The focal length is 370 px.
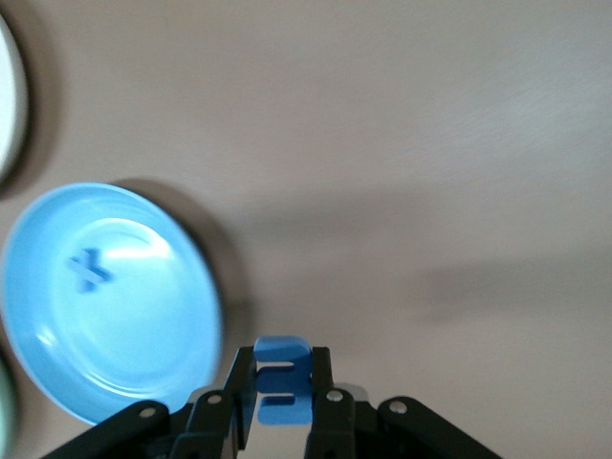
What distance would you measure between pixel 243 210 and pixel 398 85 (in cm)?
13.6

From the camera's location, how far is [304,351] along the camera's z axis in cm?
14.6

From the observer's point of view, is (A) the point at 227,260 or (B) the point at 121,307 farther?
(B) the point at 121,307

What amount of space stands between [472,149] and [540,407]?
17.5 cm

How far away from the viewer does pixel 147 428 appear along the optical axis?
102mm

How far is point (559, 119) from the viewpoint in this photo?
21.7 cm

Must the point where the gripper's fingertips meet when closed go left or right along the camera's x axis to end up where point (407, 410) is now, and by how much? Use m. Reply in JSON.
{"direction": "right", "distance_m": 0.040}

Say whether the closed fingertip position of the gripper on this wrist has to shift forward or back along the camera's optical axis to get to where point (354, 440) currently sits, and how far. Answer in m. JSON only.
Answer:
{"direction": "back", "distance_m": 0.073}

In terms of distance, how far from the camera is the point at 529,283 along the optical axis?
234mm

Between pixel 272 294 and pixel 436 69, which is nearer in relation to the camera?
pixel 436 69

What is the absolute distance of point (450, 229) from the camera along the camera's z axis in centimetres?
24.0

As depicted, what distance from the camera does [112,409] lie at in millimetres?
311

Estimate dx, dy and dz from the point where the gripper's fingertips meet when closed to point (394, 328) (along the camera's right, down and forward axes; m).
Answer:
(0.071, 0.008, 0.094)

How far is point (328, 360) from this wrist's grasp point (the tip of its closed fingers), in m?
0.028

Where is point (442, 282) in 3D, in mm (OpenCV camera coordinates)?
(89, 34, 246)

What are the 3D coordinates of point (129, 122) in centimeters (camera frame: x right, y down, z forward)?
(-13.9, -8.4, 28.5)

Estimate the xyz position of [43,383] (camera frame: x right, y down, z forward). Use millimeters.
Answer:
(-232, 134, 322)

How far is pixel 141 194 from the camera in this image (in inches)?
11.46

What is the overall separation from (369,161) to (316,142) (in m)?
0.038

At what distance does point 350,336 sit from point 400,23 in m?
0.210

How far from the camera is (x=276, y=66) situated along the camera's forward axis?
25.2cm

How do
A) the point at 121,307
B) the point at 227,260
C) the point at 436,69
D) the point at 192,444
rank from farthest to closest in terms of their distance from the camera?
the point at 121,307 > the point at 227,260 > the point at 436,69 > the point at 192,444

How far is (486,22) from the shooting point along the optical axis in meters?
0.219

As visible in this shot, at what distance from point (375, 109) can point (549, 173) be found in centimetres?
11.3

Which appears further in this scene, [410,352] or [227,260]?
[227,260]

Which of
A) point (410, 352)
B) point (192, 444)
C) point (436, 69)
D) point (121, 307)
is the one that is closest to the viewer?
point (192, 444)

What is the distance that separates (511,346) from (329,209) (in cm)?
15.0
